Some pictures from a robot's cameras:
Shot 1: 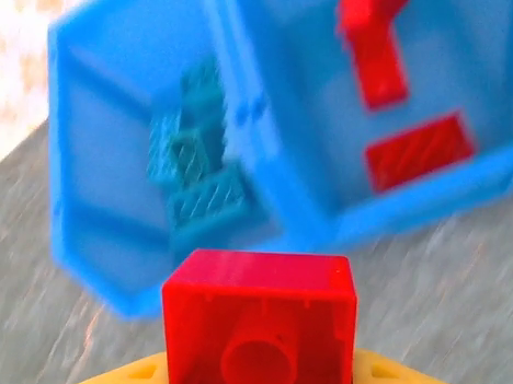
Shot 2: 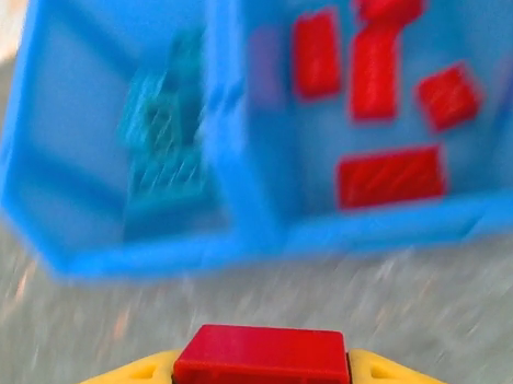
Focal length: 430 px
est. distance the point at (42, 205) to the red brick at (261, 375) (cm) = 24.5
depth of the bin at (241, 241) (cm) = 24.8
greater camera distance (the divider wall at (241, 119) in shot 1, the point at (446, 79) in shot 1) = point at (446, 79) in shot 1
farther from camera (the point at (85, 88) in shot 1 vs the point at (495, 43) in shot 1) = point at (85, 88) in shot 1
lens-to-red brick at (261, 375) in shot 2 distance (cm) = 7.0
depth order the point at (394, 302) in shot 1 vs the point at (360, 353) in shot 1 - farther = point at (394, 302) in shot 1
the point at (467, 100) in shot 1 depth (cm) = 28.9
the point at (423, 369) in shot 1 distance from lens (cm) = 25.2
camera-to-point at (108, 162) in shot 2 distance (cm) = 33.7
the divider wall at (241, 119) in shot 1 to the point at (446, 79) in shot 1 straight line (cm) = 16.2
